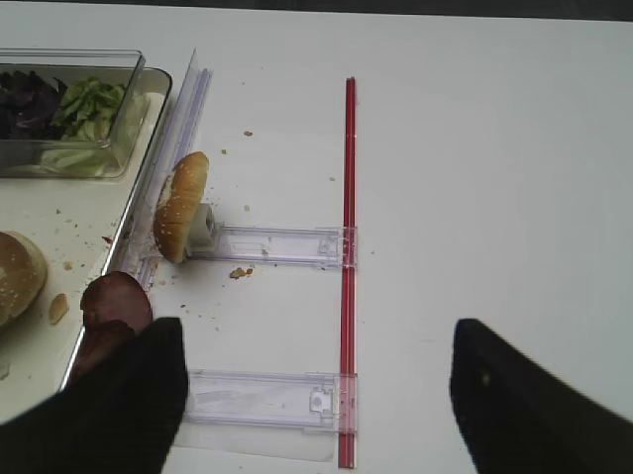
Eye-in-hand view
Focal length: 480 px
Now determine: the surface at (606, 419) or the surface at (309, 20), which is farther from the camera?
Answer: the surface at (309, 20)
Now determine: the surface at (617, 433) or the surface at (144, 62), which is farther from the camera?
Answer: the surface at (144, 62)
Now determine: the surface at (465, 80) or the surface at (52, 226), which is farther from the camera?
Answer: the surface at (465, 80)
